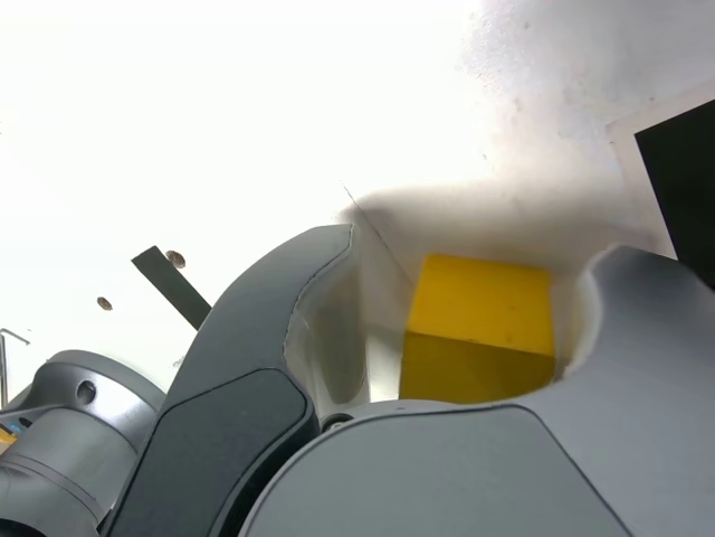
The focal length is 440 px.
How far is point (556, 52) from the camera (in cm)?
10.8
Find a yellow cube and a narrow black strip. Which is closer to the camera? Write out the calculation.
Yellow cube: at (480, 332), depth ≈ 11.7 cm
Narrow black strip: at (152, 263), depth ≈ 19.3 cm
Compare the depths: 11.7 < 19.3
Answer: yellow cube
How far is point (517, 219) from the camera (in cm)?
13.5
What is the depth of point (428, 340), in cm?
11.7
